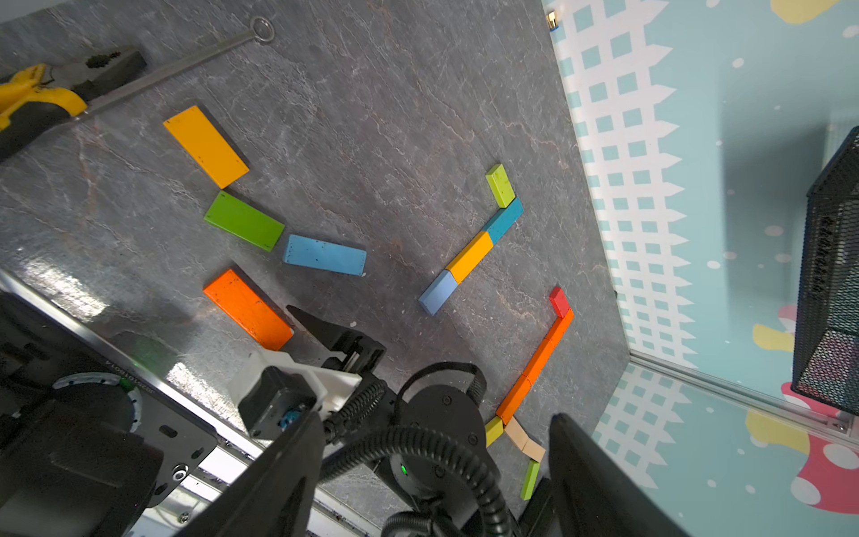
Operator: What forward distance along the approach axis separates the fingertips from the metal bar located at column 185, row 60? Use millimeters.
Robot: ~237 mm
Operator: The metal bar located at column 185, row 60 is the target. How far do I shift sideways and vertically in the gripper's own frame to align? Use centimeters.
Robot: left: 21.1 cm, up: 11.5 cm
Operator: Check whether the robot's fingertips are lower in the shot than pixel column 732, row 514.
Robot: no
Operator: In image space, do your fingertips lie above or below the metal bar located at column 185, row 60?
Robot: below
